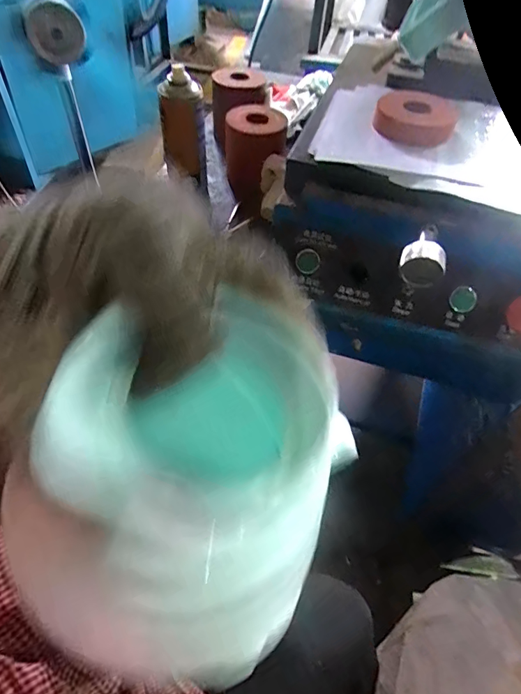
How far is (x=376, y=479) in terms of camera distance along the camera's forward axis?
1.085 m

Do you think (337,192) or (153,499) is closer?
(153,499)

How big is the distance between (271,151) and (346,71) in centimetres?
16.6

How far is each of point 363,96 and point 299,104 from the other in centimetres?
40.4

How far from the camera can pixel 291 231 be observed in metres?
0.538

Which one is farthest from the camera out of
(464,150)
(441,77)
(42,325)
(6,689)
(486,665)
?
(441,77)

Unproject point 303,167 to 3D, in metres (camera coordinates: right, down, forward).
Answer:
(0.049, -0.206, 0.502)

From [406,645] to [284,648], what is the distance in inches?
8.77

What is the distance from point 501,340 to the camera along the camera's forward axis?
51.1 centimetres

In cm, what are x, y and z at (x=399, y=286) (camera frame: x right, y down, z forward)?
(16.1, -7.0, 50.6)

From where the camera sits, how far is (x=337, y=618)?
38.3cm

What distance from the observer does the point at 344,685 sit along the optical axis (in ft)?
1.194

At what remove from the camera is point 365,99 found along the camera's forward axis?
0.606 metres

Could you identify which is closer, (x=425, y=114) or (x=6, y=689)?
(x=6, y=689)

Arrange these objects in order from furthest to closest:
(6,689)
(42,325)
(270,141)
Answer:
(270,141) > (6,689) > (42,325)

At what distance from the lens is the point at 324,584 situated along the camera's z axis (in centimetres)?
41.0

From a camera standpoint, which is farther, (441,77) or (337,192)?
(441,77)

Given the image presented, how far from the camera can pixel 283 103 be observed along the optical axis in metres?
0.959

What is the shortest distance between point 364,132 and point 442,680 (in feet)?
2.080

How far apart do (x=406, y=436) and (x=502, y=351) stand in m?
0.598

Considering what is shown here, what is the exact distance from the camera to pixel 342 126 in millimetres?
562

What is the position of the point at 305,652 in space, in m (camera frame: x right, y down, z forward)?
(0.039, 0.260, 0.370)

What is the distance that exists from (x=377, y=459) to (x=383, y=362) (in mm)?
594
